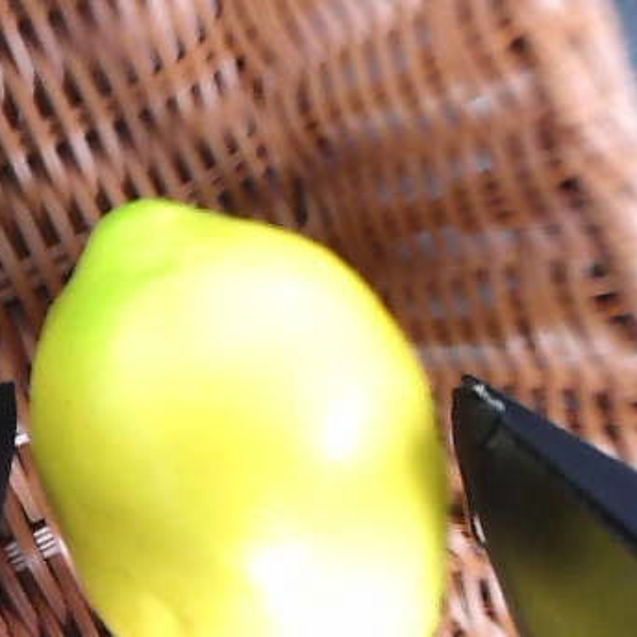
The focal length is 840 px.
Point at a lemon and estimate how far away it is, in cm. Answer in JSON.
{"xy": [243, 443], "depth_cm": 10.4}
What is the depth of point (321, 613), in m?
0.10
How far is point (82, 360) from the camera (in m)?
0.11
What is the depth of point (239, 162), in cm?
15.9
